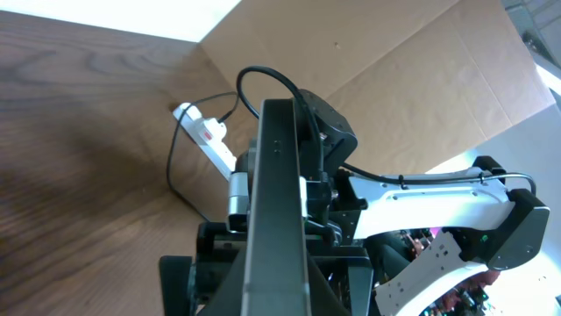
Is the distance from the camera to the point at <66, 73> greater than the distance to the point at <215, 186>? (yes/no)
no
the depth at the point at <22, 234>?
Looking through the camera, the point at <22, 234> is about 26.6 cm away.
Given 4 cm, is the point at <270, 170> nearer the camera than that? (yes/no)
no
